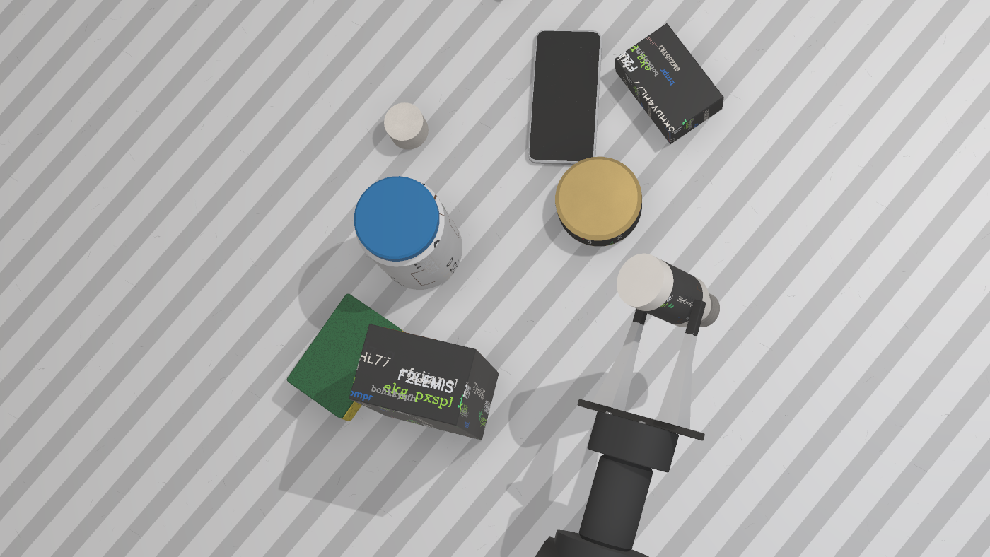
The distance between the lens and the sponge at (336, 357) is 125.5 centimeters.
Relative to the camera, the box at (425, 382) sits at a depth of 111.2 centimeters.
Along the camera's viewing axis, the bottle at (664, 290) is 102.8 centimeters out.
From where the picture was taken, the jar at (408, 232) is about 116.9 centimeters away.
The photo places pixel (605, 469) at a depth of 105.0 centimeters.
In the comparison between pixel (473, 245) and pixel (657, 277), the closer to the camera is pixel (657, 277).
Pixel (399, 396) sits 111.2 centimeters from the camera.
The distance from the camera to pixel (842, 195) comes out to 126.6 centimeters.
